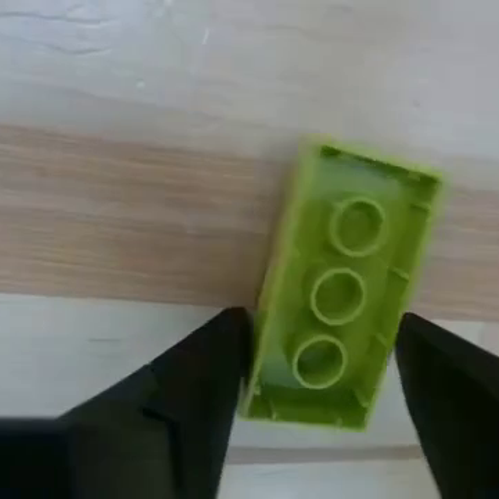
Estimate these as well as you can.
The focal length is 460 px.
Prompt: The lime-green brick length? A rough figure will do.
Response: 59 millimetres.

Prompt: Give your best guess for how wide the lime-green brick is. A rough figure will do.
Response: 30 millimetres.

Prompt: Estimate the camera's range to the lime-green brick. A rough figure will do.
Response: 94 millimetres.

